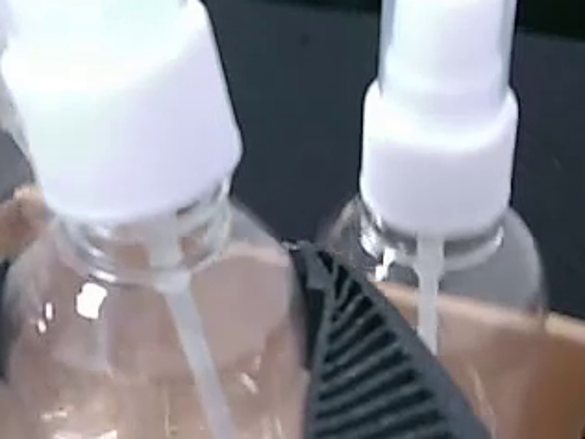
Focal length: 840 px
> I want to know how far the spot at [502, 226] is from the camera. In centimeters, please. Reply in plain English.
From the viewpoint of this photo, the spot at [502, 226] is 14.2 centimeters away.
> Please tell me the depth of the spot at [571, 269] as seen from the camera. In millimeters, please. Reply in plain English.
Measured from the camera, the spot at [571, 269] is 270 millimeters away.
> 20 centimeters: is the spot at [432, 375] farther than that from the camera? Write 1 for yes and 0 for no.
0
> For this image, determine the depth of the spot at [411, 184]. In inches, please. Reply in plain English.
The spot at [411, 184] sits 5.1 inches from the camera.
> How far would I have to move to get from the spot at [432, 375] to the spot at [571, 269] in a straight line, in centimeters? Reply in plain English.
The estimated distance from the spot at [571, 269] to the spot at [432, 375] is 18.0 centimeters.
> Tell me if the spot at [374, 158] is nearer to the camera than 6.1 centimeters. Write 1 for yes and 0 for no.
0
